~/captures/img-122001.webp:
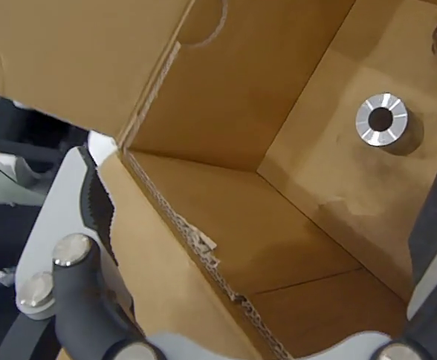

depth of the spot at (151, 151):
29.9 cm
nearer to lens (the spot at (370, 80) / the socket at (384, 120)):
the socket at (384, 120)
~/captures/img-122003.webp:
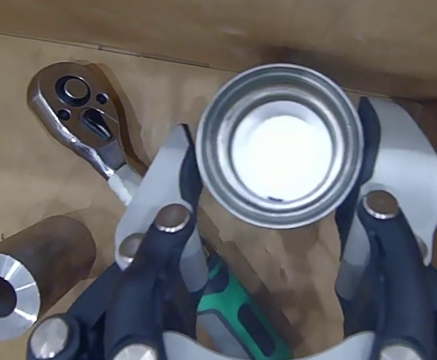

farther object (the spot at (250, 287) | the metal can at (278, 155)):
the spot at (250, 287)
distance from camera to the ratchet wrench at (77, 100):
17.5 cm
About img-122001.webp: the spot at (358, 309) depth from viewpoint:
23.8 cm
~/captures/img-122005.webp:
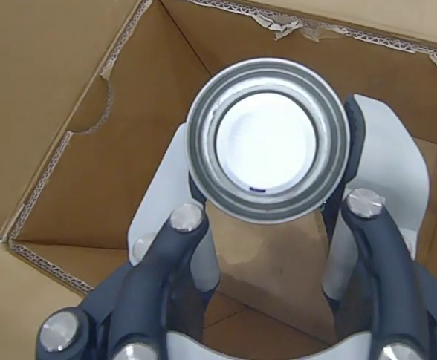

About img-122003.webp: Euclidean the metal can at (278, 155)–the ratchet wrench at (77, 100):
12.0 cm
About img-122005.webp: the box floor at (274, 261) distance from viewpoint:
37.1 cm
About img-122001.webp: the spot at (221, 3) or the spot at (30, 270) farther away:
the spot at (221, 3)
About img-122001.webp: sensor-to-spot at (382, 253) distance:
28.3 cm
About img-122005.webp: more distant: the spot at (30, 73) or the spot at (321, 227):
the spot at (321, 227)
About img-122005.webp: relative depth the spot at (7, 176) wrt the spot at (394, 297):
21.3 cm
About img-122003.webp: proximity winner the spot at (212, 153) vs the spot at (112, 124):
the spot at (212, 153)
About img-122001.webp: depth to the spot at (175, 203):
24.9 cm
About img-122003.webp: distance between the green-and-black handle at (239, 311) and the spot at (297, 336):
4.8 cm
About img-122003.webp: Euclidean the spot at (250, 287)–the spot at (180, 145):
12.1 cm
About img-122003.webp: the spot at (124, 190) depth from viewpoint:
18.2 cm
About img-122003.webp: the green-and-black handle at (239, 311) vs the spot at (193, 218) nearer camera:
the spot at (193, 218)
